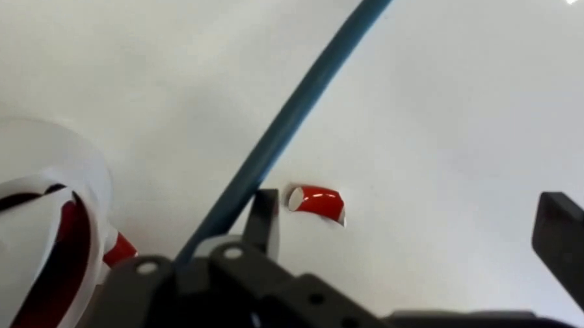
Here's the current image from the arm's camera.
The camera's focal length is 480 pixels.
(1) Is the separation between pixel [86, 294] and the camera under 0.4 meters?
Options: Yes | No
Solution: Yes
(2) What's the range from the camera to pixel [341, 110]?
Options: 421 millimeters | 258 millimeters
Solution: 258 millimeters
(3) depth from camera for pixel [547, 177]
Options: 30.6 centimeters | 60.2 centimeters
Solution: 30.6 centimeters
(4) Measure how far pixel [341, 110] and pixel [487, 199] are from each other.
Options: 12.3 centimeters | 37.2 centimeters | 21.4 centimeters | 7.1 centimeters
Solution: 12.3 centimeters
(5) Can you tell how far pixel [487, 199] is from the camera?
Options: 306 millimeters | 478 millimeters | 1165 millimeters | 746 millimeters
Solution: 306 millimeters
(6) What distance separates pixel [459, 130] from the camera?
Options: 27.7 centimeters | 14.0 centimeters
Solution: 27.7 centimeters
